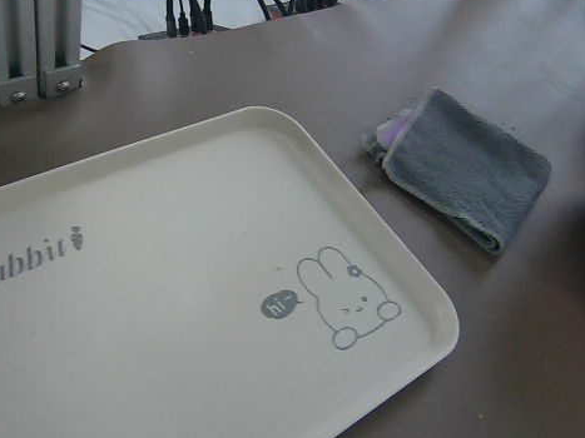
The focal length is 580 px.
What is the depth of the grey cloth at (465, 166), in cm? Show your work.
Actual size ≈ 12.5 cm
Endpoints: (397, 117), (527, 212)
Size in pixels = √((527 - 397)² + (212 - 117)²) = 161 px
Depth = focal length × actual size / size in pixels = 580 × 12.5 / 161 = 45.0 cm
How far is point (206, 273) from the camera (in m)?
0.37
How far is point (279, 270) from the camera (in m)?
0.38
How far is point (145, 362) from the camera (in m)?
0.33
